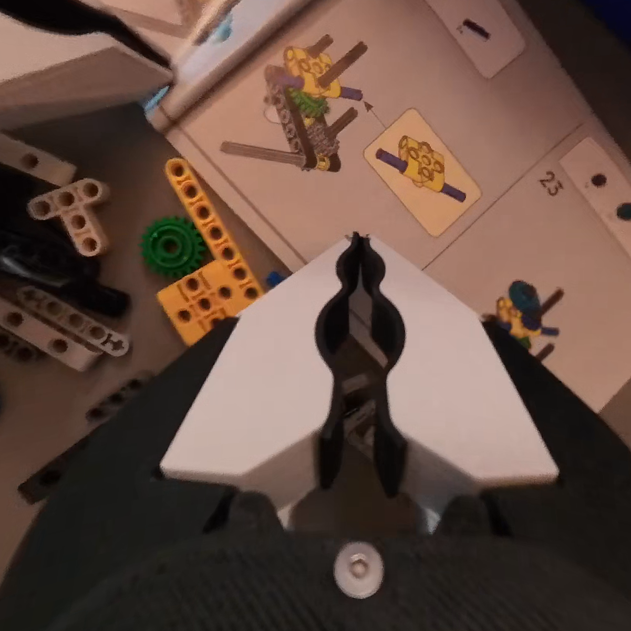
Input: Which sits further from the lens, the spot at pixel (582, 326) or the spot at pixel (176, 390)?
Output: The spot at pixel (582, 326)
Input: Tell me the distance from the viewpoint to the spot at pixel (483, 63).
Output: 141mm
Input: which of the spot at pixel (222, 332) and the spot at pixel (411, 157) does the camera see from farther away
Output: The spot at pixel (411, 157)
Input: What's the camera depth reading for the spot at pixel (556, 365)?
Output: 166mm
Input: I want to know how far the spot at pixel (591, 319) is from the camera.
Output: 163mm
Input: Distance, the spot at pixel (222, 332) to the spot at pixel (176, 390)?
Output: 16mm
Input: Please estimate how far the spot at pixel (556, 365) lies from the spot at pixel (582, 326).
Output: 19mm
